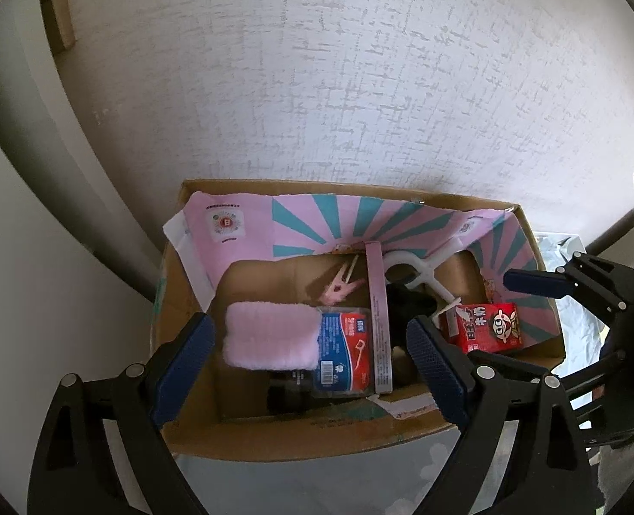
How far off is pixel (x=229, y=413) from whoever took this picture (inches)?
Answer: 7.8 in
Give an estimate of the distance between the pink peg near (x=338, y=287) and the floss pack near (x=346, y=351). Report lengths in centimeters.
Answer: 6.7 cm
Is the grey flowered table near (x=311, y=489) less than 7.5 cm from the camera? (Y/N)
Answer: N
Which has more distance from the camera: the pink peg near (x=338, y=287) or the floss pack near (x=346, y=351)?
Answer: the pink peg
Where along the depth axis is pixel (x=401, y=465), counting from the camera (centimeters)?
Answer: 19.3 cm
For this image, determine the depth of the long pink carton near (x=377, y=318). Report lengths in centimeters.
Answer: 22.2 cm
